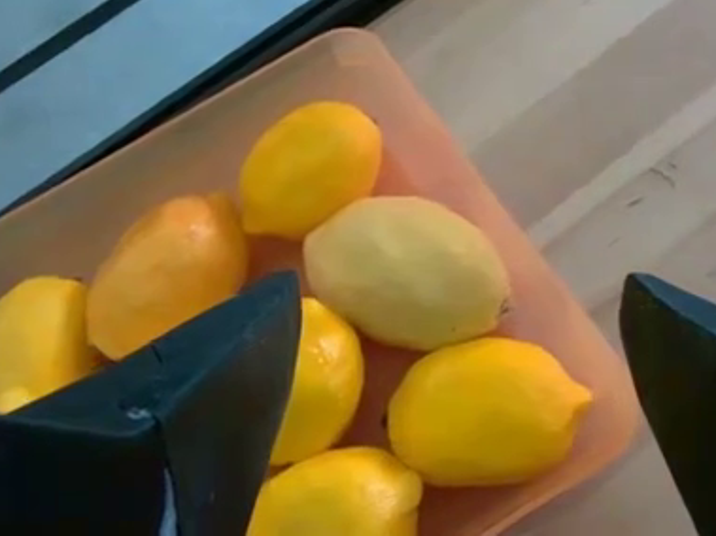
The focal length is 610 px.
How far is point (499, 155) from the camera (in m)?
0.289
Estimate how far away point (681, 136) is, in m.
0.279
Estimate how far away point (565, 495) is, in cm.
22.6
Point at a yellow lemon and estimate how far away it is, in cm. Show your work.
Pixel: (325, 391)
Endpoints: (310, 455), (338, 318)
Apparent size = √((338 - 310)² + (455 - 318)²) = 140 px
Physical size ≈ 4.7 cm
Depth = focal length × physical size / apparent size = 610 × 4.7 / 140 = 20.5 cm
